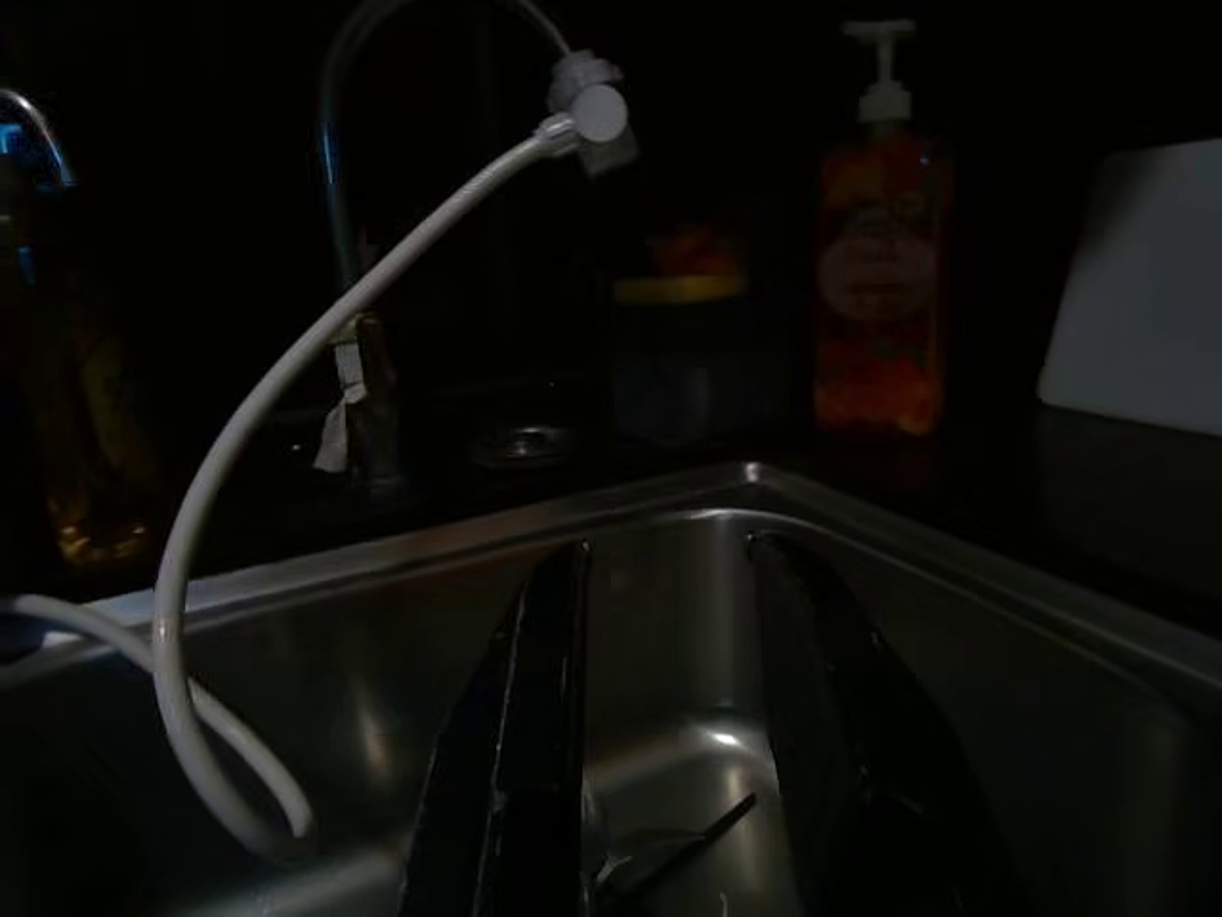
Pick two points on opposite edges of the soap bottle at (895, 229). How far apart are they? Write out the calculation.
Physical size ≈ 8.4 cm
Edges: (820, 226), (944, 231)
Apparent size = √((944 - 820)² + (231 - 226)²) = 124 px
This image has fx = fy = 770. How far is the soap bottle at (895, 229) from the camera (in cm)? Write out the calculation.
Depth = focal length × physical size / apparent size = 770 × 8.4 / 124 = 52.2 cm
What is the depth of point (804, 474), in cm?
54.5
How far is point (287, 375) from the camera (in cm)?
37.2
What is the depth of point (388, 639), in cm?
47.7
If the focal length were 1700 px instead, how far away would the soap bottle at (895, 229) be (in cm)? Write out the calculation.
Depth = focal length × physical size / apparent size = 1700 × 8.4 / 124 = 115.2 cm
